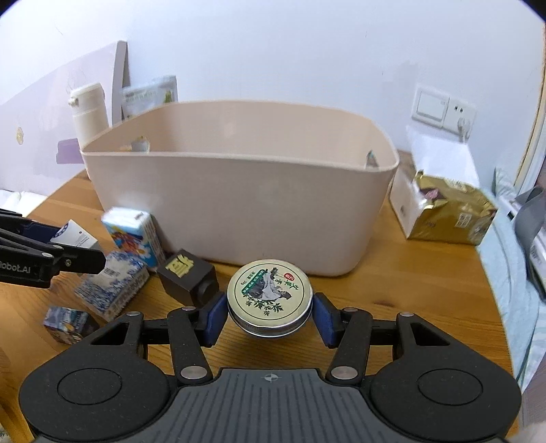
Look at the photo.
(1) the depth at the spot at pixel (170, 130)? Tell me briefly.
Solution: Its depth is about 33.7 cm.
(2) please estimate depth for the table at (392, 306)
Tell me briefly.
Solution: It's about 21.1 cm away.
(3) For my depth test, please say which of the spot at pixel (397, 415) and the spot at pixel (191, 249) is the farther object. Tell me briefly.
Solution: It's the spot at pixel (191, 249).
(4) Range to the spot at pixel (318, 48)? Tell me briefly.
Solution: The spot at pixel (318, 48) sits about 44.7 cm away.
(5) Is the spot at pixel (250, 86) nearer the camera than the spot at pixel (97, 244) is? Return a boolean.
Solution: False
